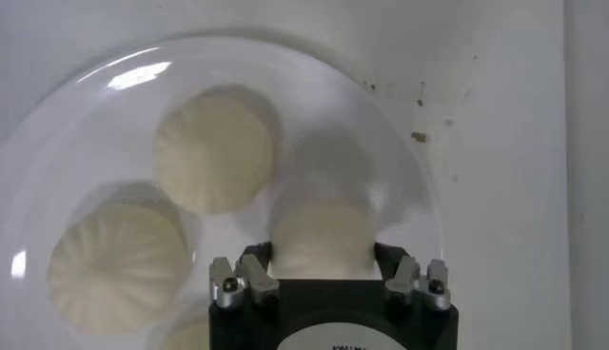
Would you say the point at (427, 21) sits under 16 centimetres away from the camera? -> no
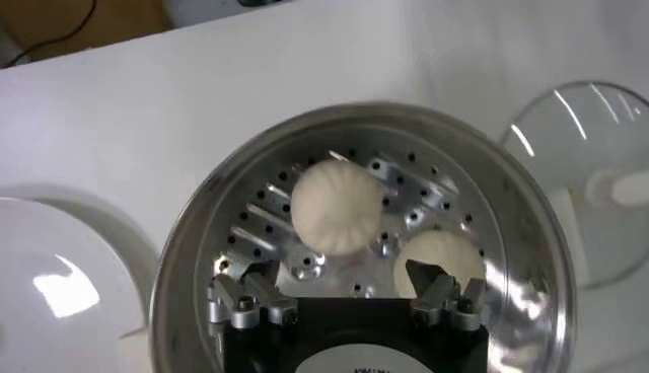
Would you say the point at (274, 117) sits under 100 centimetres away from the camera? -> yes
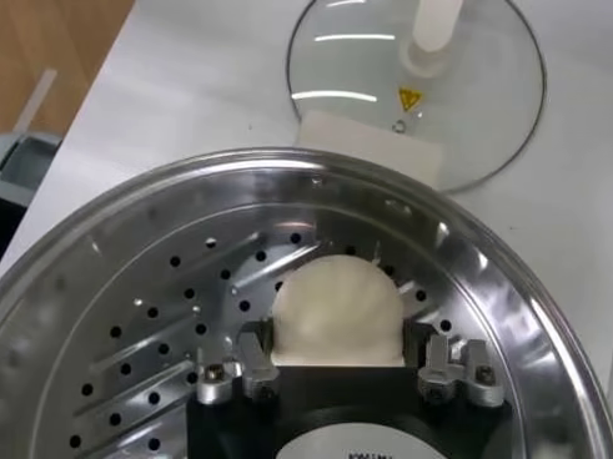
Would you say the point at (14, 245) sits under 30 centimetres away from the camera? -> no
